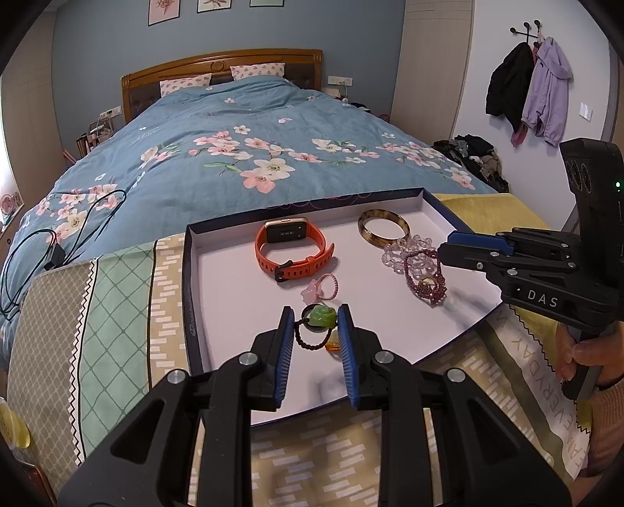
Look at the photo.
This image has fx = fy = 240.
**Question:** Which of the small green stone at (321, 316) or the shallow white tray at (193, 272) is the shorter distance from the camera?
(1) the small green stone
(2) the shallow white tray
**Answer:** 1

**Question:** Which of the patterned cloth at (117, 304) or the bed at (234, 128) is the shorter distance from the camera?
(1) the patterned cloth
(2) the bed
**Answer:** 1

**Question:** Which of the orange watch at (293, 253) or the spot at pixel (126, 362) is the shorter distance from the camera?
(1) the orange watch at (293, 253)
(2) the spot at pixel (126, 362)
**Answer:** 2

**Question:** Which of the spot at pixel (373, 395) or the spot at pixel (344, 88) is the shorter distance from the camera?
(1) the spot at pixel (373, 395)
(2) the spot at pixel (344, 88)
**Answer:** 1

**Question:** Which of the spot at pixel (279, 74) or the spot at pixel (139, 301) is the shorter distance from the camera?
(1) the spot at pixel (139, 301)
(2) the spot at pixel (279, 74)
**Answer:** 1

